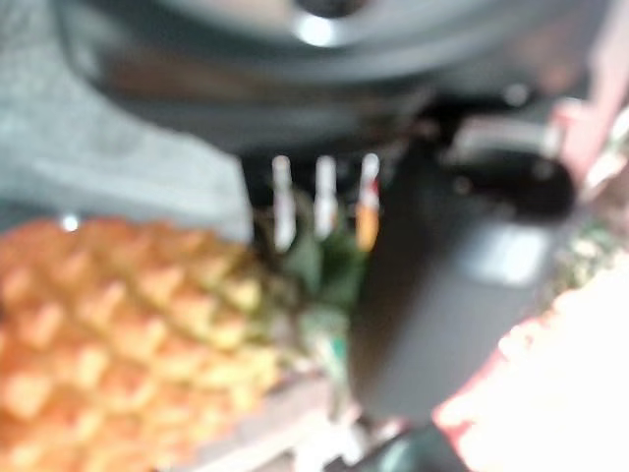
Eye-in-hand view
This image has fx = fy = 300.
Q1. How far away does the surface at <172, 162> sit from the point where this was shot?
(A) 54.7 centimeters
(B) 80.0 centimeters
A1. A

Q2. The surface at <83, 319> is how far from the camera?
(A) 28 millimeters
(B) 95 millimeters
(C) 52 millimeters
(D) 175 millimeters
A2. B

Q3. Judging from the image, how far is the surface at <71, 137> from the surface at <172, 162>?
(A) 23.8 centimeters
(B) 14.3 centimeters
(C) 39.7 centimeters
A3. B

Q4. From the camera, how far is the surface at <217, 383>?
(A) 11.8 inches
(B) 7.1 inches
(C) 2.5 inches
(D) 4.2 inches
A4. D

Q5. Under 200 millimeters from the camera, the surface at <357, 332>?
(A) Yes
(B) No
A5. A

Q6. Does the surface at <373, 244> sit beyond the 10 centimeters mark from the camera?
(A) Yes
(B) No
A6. B

